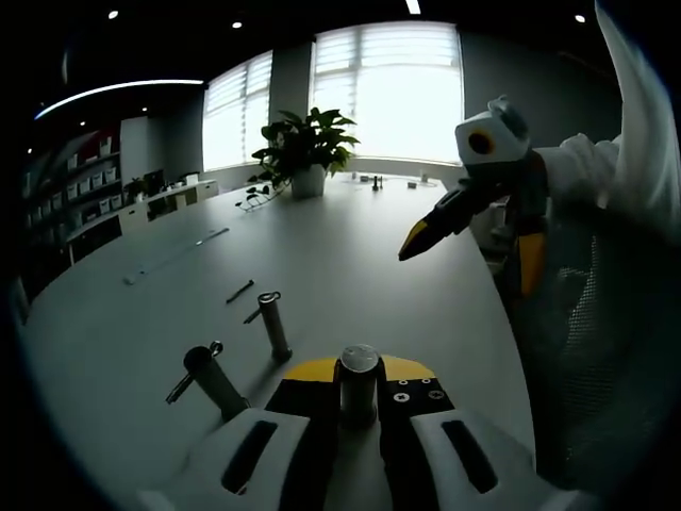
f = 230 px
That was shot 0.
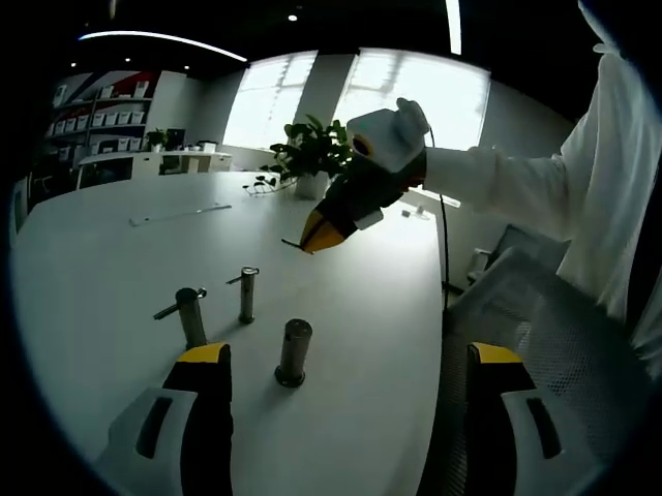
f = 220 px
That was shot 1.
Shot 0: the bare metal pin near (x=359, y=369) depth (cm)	10.2
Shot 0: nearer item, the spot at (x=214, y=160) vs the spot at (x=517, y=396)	spot at (x=517, y=396)
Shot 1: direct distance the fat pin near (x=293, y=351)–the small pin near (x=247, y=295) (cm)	8.4
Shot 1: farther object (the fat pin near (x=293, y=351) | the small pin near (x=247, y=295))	small pin
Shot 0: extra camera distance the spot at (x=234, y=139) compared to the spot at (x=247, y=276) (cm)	250.0
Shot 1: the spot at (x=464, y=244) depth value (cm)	216.0
